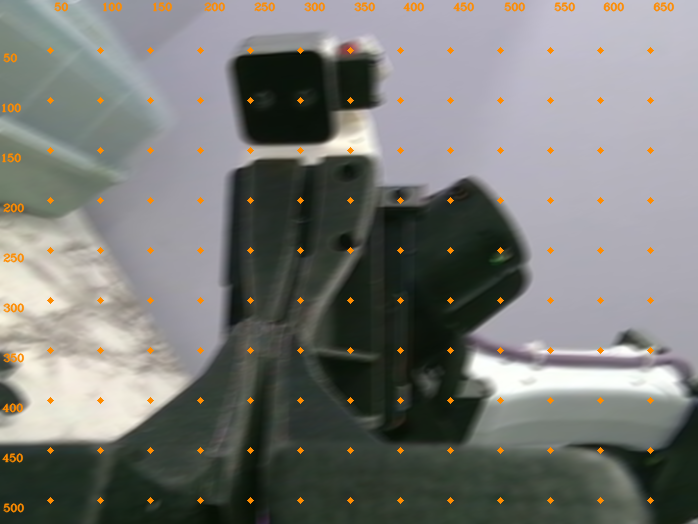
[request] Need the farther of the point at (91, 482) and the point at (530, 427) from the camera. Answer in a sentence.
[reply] Comparing the point at (530, 427) and the point at (91, 482), the more distant object is the point at (530, 427).
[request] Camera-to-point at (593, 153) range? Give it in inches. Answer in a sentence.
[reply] The distance from the camera to the point at (593, 153) is 32.9 inches.
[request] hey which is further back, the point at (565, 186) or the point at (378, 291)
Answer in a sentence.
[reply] Ranking the point at (565, 186) and the point at (378, 291) by depth, the farther comes out as the point at (565, 186).
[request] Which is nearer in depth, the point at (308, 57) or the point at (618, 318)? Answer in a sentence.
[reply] When the point at (308, 57) and the point at (618, 318) are compared by distance to the camera, the closer is the point at (308, 57).
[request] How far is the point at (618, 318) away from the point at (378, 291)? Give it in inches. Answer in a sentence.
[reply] The segment joining the point at (618, 318) and the point at (378, 291) has a length of 26.3 inches.
